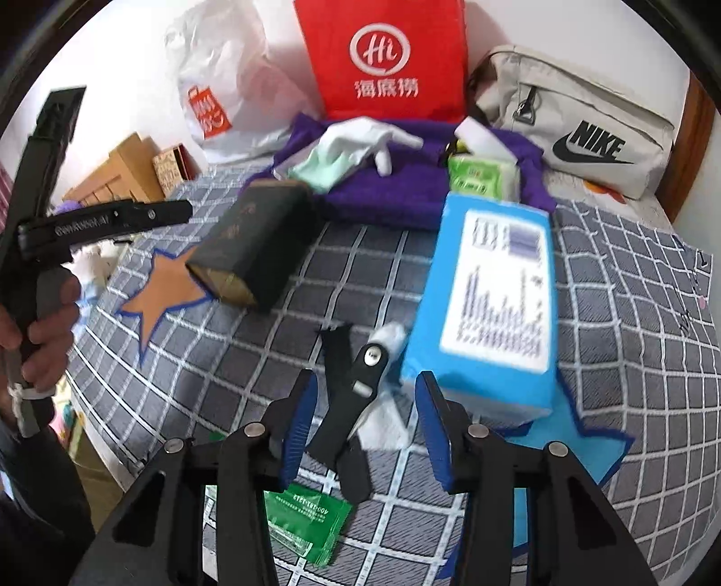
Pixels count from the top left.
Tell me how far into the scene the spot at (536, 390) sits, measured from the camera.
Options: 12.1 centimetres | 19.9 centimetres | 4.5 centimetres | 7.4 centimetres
12.1 centimetres
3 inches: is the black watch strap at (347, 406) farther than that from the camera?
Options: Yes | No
Yes
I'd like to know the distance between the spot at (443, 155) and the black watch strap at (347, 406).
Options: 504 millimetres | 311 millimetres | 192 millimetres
311 millimetres
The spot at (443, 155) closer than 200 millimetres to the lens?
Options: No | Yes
No
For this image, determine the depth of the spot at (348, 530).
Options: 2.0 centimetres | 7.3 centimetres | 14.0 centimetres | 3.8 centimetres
14.0 centimetres
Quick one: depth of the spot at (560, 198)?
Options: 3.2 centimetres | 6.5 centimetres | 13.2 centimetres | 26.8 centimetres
26.8 centimetres
